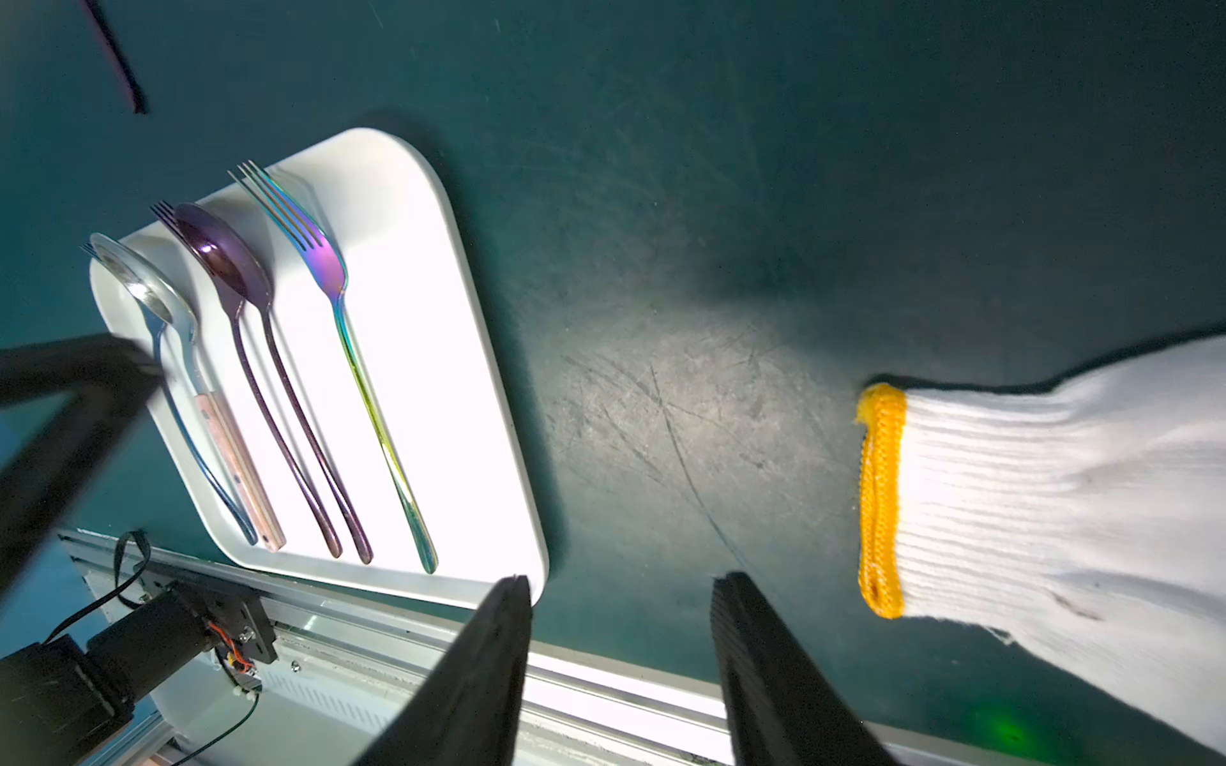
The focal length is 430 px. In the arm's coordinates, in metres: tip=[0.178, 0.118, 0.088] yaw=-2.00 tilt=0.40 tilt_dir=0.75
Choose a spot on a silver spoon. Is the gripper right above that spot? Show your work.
Silver spoon: at (139, 286)
Where the gripper would land: (702, 447)
Error right in the picture ~ -0.330 m
Error up in the picture ~ 0.045 m
Picture right, in the arm's axes = (cos(yaw), sin(yaw)) = (cos(-2.00), sin(-2.00)) = (-0.416, -0.909)
Picture up, in the arm's axes = (-sin(yaw), cos(yaw)) = (0.909, -0.416)
Move = error right * picture right + error up * picture up = -0.330 * (-0.416, -0.909) + 0.045 * (0.909, -0.416) = (0.178, 0.281) m
Target = tip + move = (0.178, 0.118) + (0.178, 0.281) = (0.356, 0.399) m
Distance to move = sqrt(0.178**2 + 0.281**2) = 0.333 m
Lined up (within 0.02 m)? 0.333 >= 0.02, so no
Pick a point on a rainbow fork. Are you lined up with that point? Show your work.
Rainbow fork: at (327, 267)
Where the gripper would land: (702, 447)
Error right in the picture ~ -0.182 m
Error up in the picture ~ 0.059 m
Picture right, in the arm's axes = (cos(yaw), sin(yaw)) = (cos(-2.00), sin(-2.00)) = (-0.416, -0.909)
Picture up, in the arm's axes = (-sin(yaw), cos(yaw)) = (0.909, -0.416)
Move = error right * picture right + error up * picture up = -0.182 * (-0.416, -0.909) + 0.059 * (0.909, -0.416) = (0.129, 0.141) m
Target = tip + move = (0.178, 0.118) + (0.129, 0.141) = (0.307, 0.259) m
Distance to move = sqrt(0.129**2 + 0.141**2) = 0.191 m
Lined up (within 0.02 m)? 0.191 >= 0.02, so no
